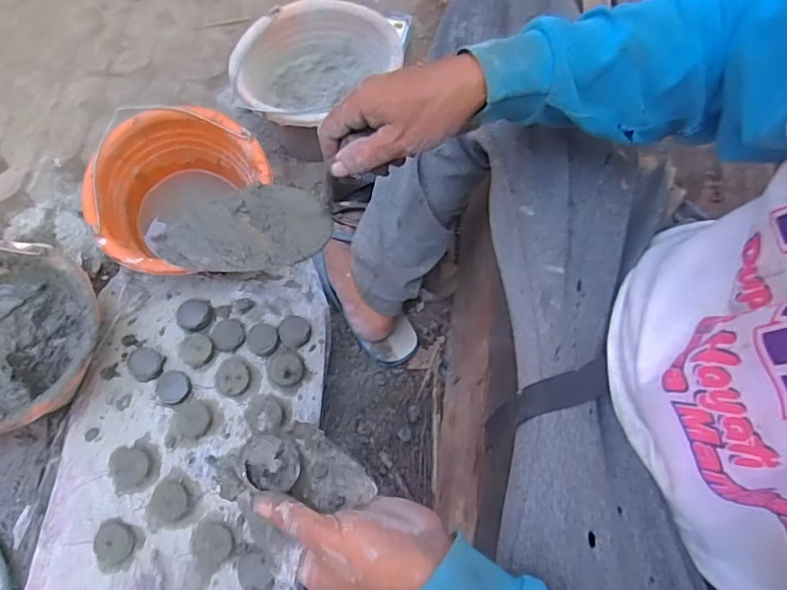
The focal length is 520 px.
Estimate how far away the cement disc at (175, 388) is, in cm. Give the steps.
Edges: (155, 387), (191, 387)
Real size ≈ 4.8 cm
Apparent size = 191 - 155 = 36 px
Depth = focal length * real size / apparent size = 520 * 4.8 / 36 = 69.3 cm
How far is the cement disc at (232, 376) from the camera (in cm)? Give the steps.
Edges: (233, 355), (233, 397)
Real size ≈ 5.6 cm
Apparent size = 397 - 355 = 42 px
Depth = focal length * real size / apparent size = 520 * 5.6 / 42 = 69.3 cm
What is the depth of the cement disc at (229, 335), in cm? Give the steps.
Edges: (209, 335), (245, 335)
Real size ≈ 4.9 cm
Apparent size = 245 - 209 = 36 px
Depth = focal length * real size / apparent size = 520 * 4.9 / 36 = 70.8 cm
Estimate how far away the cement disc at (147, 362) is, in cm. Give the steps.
Edges: (126, 363), (164, 363)
Real size ≈ 5.1 cm
Apparent size = 164 - 126 = 38 px
Depth = focal length * real size / apparent size = 520 * 5.1 / 38 = 69.8 cm
